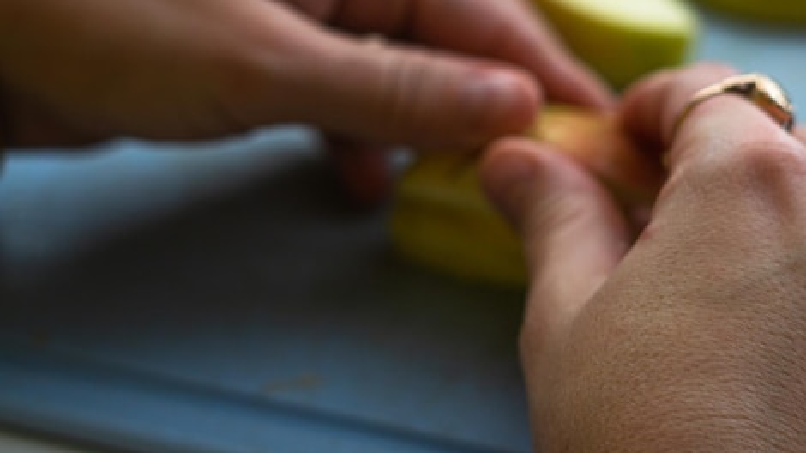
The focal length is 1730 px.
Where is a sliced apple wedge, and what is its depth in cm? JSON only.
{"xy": [479, 229], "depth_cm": 34.3}
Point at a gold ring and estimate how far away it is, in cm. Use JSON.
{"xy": [748, 91], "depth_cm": 30.4}
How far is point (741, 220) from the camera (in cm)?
27.7
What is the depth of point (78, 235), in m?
0.358
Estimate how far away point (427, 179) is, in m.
0.344
